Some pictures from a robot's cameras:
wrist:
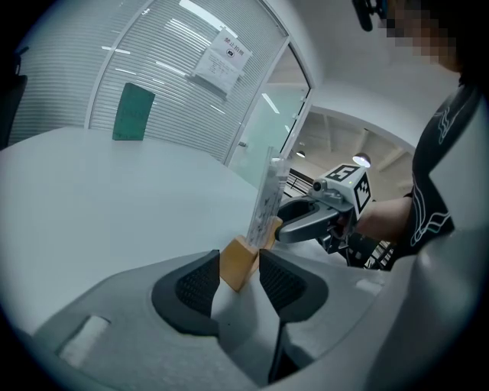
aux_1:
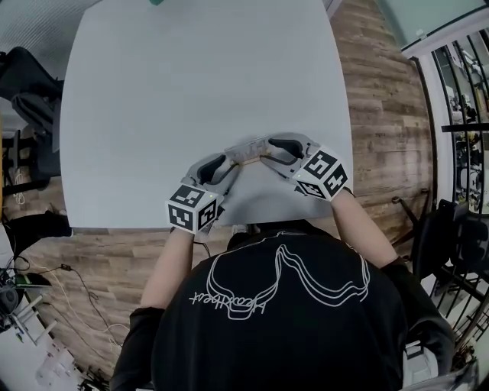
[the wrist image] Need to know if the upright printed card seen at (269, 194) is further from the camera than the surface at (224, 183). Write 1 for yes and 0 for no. 0
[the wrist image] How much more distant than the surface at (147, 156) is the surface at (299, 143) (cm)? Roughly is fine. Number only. 493
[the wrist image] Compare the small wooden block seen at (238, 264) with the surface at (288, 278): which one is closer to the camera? surface at (288, 278)
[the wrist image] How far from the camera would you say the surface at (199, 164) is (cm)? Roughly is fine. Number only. 49
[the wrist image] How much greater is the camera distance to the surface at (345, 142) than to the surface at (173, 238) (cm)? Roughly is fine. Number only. 337
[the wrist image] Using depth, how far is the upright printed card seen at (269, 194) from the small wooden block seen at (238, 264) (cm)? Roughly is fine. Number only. 8
